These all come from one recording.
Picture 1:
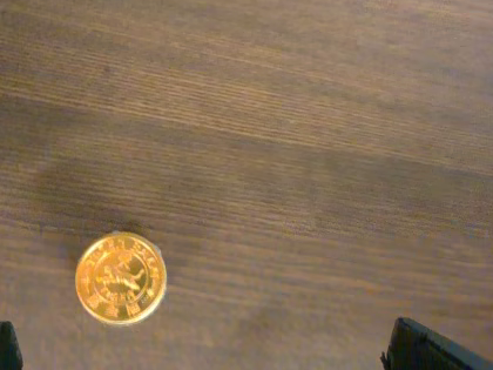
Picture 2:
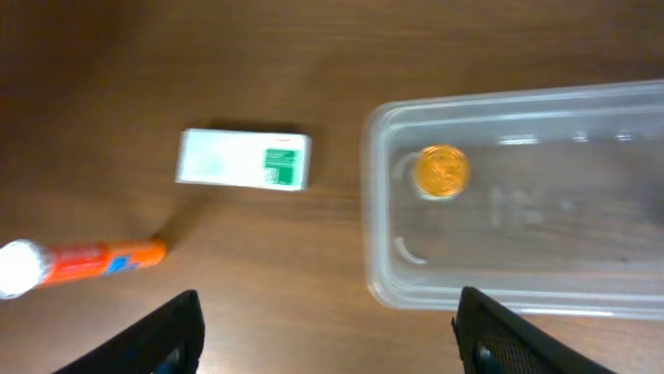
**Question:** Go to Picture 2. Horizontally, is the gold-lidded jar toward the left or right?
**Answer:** right

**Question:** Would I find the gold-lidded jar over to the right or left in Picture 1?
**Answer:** left

